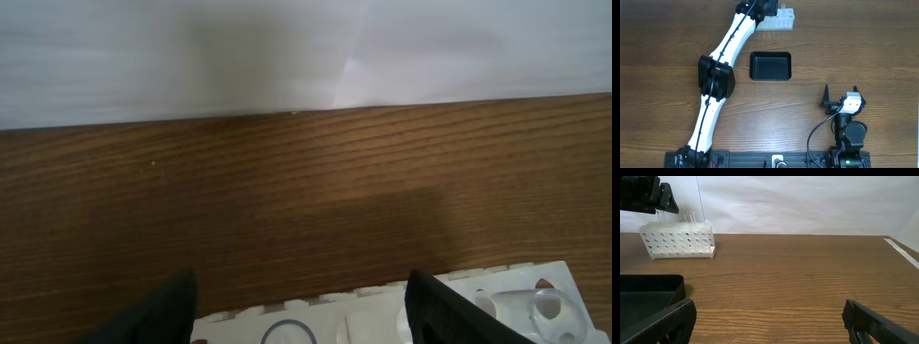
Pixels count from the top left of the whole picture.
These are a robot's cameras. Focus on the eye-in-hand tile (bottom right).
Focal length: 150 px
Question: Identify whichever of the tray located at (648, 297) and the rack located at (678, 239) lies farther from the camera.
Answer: The farther one is the rack.

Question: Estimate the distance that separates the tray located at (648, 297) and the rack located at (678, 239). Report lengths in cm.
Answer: Estimated: 16.8 centimetres.

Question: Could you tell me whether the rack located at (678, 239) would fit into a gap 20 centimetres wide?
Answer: yep

